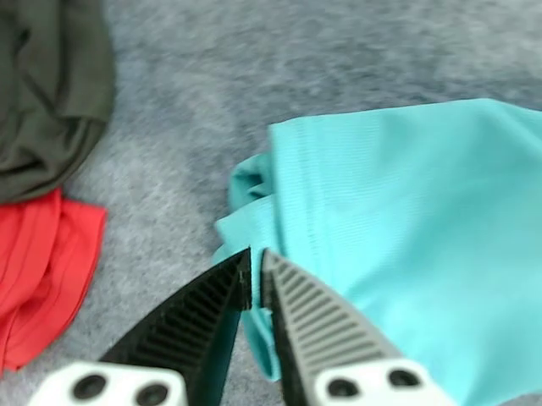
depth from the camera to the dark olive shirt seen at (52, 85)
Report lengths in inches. About 6.5 inches from the camera.
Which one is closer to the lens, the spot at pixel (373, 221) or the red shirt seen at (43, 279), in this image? The spot at pixel (373, 221) is nearer.
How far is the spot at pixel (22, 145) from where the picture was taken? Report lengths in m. 0.158 metres.
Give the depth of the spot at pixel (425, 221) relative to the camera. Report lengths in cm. Around 16.8 centimetres.
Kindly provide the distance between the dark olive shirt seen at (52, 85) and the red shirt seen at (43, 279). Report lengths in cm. roughly 9.4 centimetres
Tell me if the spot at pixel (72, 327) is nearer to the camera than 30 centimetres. Yes.
